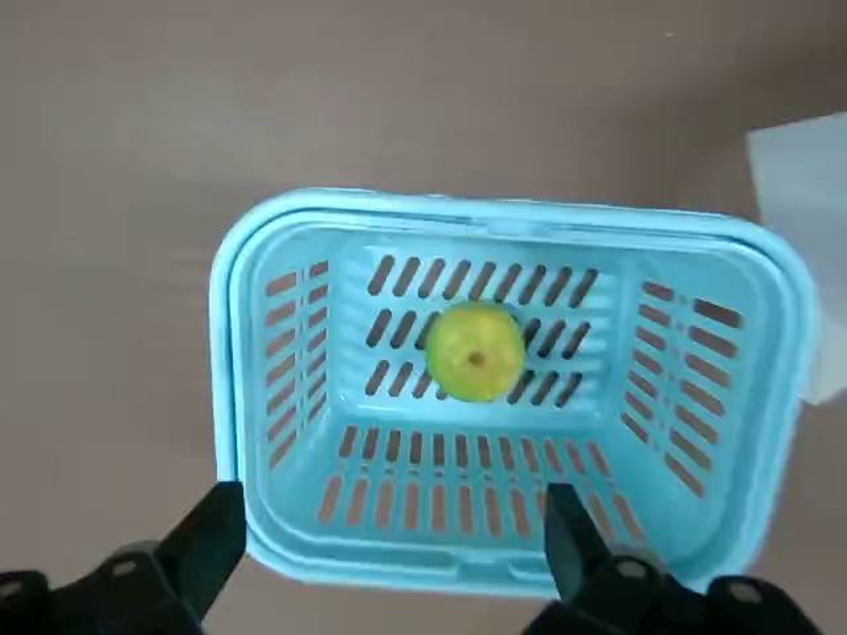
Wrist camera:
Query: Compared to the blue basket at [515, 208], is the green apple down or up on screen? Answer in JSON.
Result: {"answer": "down"}
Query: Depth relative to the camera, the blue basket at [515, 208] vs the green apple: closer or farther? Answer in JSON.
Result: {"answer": "closer"}
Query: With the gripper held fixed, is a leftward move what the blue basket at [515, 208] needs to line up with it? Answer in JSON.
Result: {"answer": true}
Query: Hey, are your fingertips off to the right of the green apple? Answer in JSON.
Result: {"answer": false}
